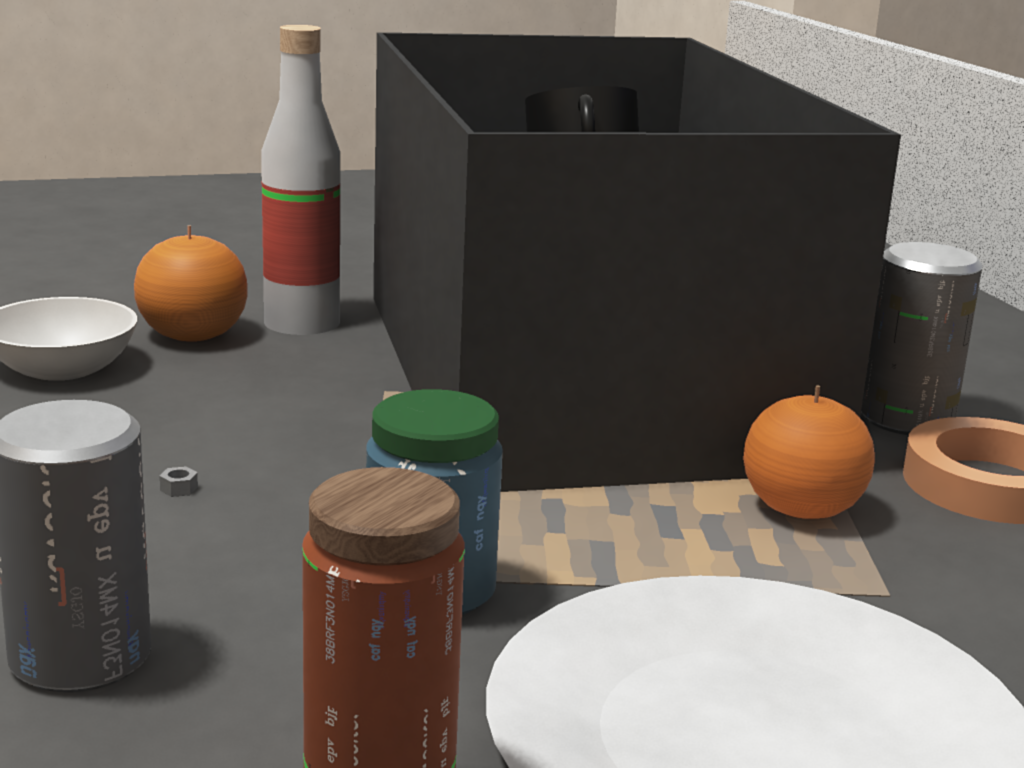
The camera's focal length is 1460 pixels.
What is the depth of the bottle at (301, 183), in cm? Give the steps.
Real size ≈ 23.4 cm
Edge pixels: (301, 25), (301, 334)
Apparent size = 334 - 25 = 309 px
Distance from the camera = focal length * real size / apparent size = 1460 * 23.4 / 309 = 110.6 cm
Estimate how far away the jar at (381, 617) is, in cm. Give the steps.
Real size ≈ 6.0 cm
Edge pixels: (303, 617), (461, 617)
Apparent size = 461 - 303 = 158 px
Distance from the camera = focal length * real size / apparent size = 1460 * 6.0 / 158 = 55.4 cm
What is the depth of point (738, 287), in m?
0.872
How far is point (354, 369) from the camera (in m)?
1.072
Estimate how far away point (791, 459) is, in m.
0.837
